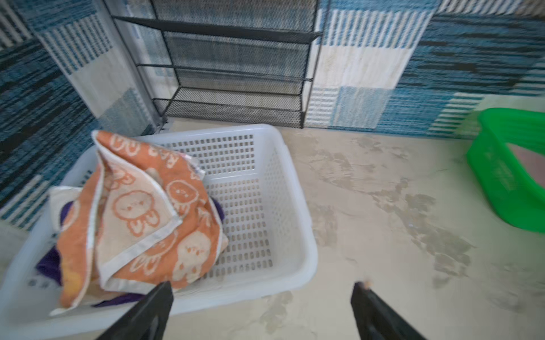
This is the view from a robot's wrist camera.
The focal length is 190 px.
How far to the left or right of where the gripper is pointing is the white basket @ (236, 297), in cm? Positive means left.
2.5
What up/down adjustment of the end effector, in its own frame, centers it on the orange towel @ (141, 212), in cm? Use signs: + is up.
-8.0
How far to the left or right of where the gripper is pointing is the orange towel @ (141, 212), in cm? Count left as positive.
15.7
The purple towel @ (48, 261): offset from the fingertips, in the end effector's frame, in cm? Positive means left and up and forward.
25.6, -11.6, 9.9
